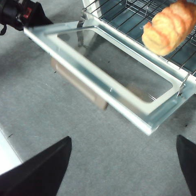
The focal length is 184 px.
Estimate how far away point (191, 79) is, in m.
0.324
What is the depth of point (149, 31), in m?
0.300
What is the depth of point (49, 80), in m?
0.416
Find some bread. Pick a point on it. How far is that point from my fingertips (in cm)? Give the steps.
Where the fingertips would meet: pixel (125, 141), depth ≈ 12.3 cm
Bread: pixel (171, 26), depth ≈ 29.0 cm
Ahead = object depth − fingertip depth = 29.0 − 12.3 = 16.7 cm
Right of the fingertips ≈ 7.4 cm
Down from the fingertips ≈ -14.0 cm
Total distance = √(ahead² + right² + down²) = √(16.7² + 7.4² + (-14.0)²) = 23.0 cm
